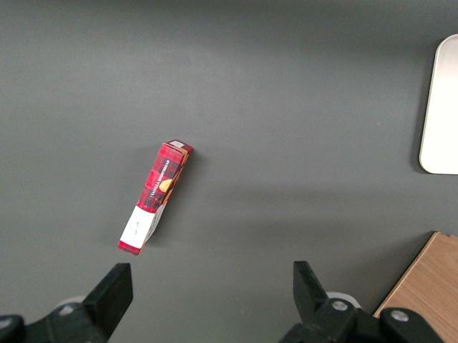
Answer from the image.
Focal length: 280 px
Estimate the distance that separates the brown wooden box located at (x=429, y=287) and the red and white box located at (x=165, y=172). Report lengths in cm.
56

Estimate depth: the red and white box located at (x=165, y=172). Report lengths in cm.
48

